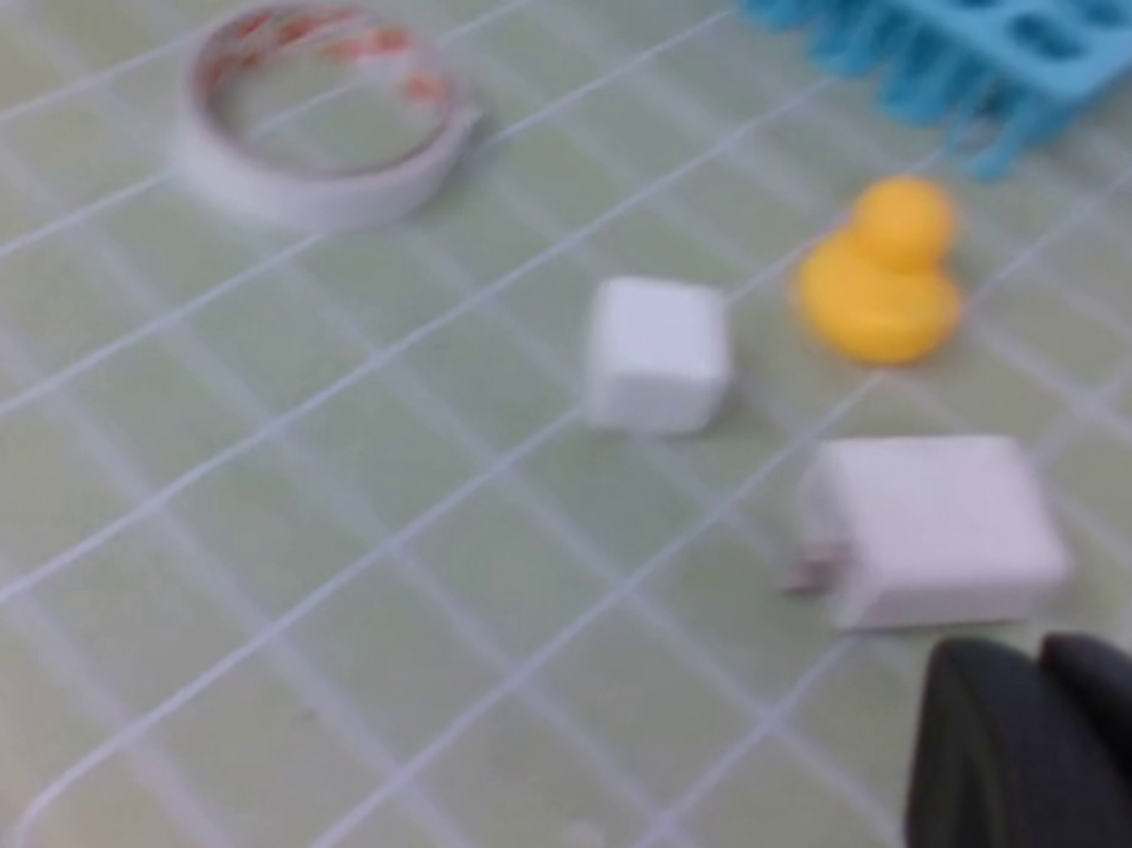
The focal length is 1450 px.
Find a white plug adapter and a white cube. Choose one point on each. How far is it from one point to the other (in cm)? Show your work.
White plug adapter: at (933, 533), depth ≈ 37.8 cm
White cube: at (661, 357), depth ≈ 40.6 cm
Gap across the image ≈ 7.9 cm
Depth gap = 40.6 - 37.8 = 2.8 cm
Total distance = sqrt(gap across the image^2 + depth gap^2) = sqrt(7.9^2 + 2.8^2) = 8.4 cm
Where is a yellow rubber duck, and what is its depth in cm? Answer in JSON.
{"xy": [882, 275], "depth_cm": 44.6}
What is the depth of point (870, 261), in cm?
44.7
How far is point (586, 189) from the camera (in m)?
0.49
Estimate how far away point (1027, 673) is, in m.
0.10
